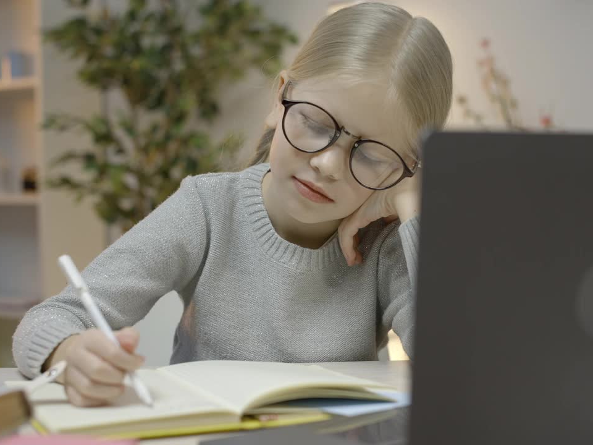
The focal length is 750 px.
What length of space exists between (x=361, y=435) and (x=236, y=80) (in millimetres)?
2548

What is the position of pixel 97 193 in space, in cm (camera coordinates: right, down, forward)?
(-75, -11, 281)

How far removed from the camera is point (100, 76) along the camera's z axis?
281 centimetres

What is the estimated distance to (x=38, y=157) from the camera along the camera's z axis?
300 centimetres

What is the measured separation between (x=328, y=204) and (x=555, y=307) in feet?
1.83

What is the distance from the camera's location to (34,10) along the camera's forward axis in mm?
3297

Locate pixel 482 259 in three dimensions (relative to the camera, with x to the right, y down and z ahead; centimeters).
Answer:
(12, 2, 50)

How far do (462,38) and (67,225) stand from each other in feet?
5.70

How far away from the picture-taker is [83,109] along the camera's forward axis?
3.12 m

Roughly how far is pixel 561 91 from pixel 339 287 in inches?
61.0

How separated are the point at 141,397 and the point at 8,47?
3107 millimetres

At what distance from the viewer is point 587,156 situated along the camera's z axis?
527 millimetres

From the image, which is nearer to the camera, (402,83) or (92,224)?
(402,83)

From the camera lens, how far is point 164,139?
2.80 metres

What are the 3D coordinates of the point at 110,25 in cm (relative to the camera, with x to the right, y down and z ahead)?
(-71, -76, 287)

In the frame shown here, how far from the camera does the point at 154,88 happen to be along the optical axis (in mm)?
2909

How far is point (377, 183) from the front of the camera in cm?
103

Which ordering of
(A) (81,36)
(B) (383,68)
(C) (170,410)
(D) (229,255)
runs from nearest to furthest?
1. (C) (170,410)
2. (B) (383,68)
3. (D) (229,255)
4. (A) (81,36)

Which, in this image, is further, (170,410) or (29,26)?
(29,26)

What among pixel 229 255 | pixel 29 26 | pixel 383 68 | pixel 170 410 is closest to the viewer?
pixel 170 410

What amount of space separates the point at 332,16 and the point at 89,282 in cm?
54

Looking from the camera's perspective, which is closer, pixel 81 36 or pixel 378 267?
pixel 378 267

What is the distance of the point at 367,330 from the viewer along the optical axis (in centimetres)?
121
